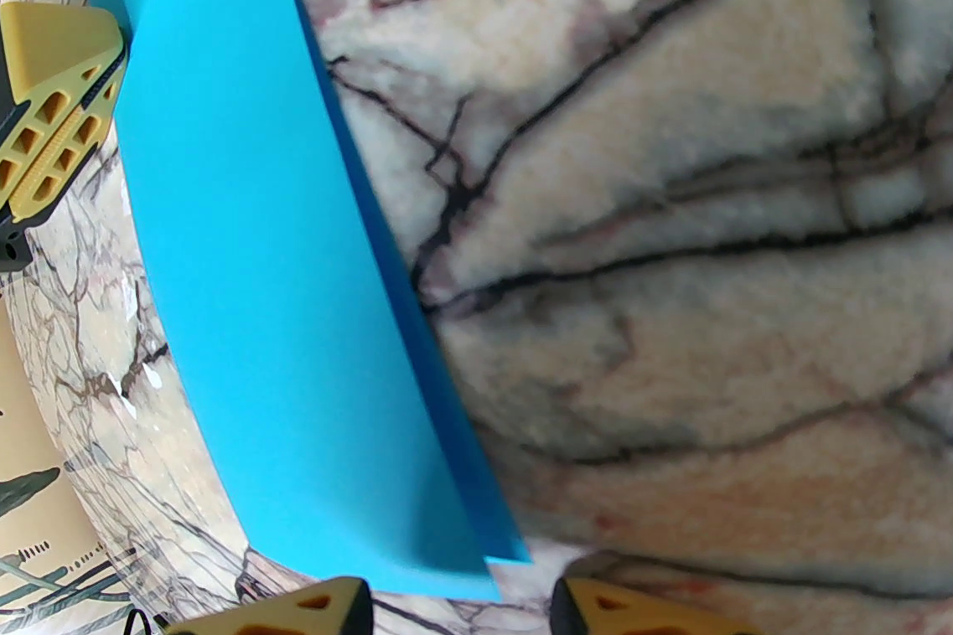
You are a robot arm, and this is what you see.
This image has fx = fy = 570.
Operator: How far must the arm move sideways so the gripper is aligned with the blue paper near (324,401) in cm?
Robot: Left by 3.3 cm
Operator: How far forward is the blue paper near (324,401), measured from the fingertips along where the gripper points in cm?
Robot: 3.1 cm
